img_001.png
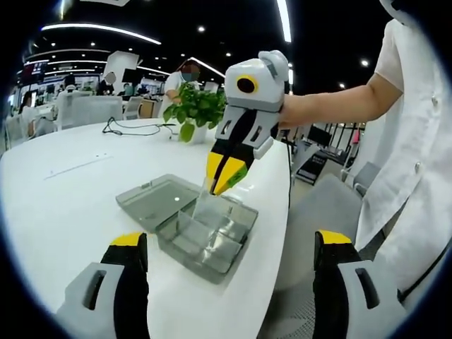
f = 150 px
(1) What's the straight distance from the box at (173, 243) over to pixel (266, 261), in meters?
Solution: approximately 0.167m
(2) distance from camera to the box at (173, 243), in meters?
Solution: approximately 0.170m
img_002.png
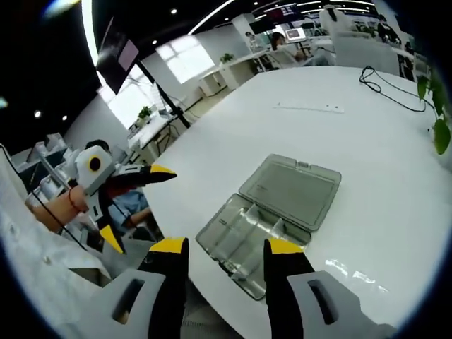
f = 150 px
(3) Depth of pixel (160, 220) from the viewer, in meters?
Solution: approximately 0.406m
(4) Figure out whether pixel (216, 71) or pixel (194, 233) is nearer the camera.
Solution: pixel (194, 233)
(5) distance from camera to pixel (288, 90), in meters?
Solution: approximately 0.575m
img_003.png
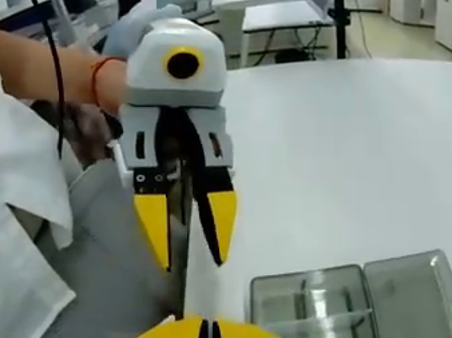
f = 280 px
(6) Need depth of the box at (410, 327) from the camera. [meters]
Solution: approximately 0.210m
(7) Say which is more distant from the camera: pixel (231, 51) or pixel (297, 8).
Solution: pixel (231, 51)
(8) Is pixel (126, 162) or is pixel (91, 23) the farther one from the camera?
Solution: pixel (91, 23)
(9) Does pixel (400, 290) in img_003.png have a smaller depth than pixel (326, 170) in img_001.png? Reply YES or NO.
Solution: YES
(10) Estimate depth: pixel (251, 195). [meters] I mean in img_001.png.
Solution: approximately 0.430m
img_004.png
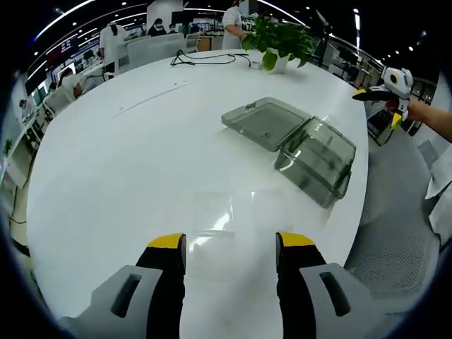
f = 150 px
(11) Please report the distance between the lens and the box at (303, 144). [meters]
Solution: approximately 0.274m
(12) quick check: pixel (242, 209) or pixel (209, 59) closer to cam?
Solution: pixel (242, 209)
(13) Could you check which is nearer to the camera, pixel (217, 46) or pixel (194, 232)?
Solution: pixel (194, 232)
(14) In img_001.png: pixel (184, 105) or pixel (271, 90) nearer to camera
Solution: pixel (271, 90)
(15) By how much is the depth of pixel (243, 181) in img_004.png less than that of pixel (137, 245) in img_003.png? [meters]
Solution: 0.094m
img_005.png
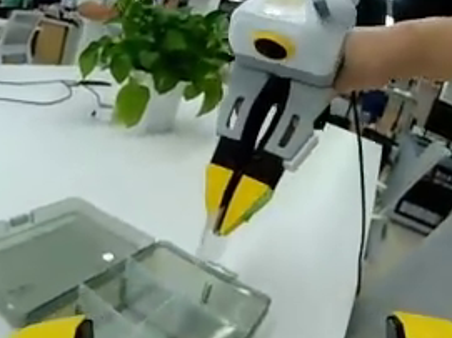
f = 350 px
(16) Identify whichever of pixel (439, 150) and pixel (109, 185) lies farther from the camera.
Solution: pixel (439, 150)
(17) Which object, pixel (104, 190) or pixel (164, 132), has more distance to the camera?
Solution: pixel (164, 132)
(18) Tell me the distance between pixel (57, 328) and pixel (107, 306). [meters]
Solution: approximately 0.132m
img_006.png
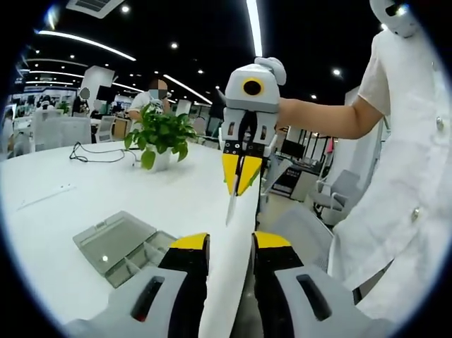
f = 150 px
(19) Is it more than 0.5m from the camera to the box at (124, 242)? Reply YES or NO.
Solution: NO
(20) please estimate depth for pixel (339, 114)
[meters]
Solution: approximately 0.254m
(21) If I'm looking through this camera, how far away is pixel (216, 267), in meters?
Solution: approximately 0.259m
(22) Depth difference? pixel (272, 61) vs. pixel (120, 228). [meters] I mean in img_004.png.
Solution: approximately 0.355m
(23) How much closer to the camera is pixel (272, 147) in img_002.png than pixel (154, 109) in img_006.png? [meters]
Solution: 0.249m
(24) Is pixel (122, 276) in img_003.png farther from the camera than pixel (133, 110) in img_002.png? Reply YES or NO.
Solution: NO
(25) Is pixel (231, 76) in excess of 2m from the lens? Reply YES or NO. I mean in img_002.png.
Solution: YES
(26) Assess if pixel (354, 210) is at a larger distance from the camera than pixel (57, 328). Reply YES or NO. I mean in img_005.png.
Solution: YES
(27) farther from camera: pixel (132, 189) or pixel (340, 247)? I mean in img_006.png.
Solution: pixel (132, 189)
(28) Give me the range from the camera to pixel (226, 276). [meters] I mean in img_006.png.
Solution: approximately 0.238m
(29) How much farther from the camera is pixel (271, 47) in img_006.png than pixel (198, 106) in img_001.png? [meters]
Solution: 1.461m
